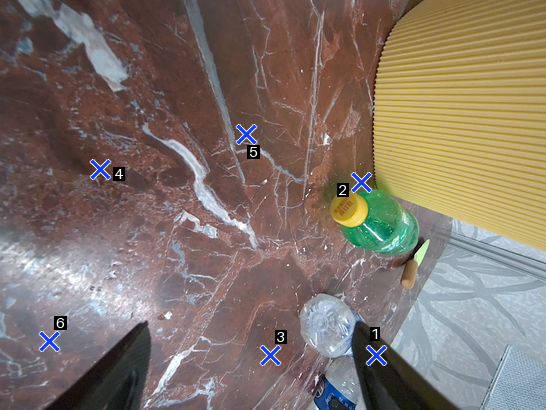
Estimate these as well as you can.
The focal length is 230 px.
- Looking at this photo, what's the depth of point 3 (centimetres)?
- 27.7 centimeters
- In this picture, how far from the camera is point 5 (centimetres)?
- 16.3 centimeters
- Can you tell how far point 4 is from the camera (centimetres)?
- 10.9 centimeters
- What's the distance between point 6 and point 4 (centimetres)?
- 9.4 centimeters
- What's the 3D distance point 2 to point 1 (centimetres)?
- 24.0 centimeters
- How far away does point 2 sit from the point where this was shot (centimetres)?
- 29.6 centimeters
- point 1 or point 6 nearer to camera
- point 1
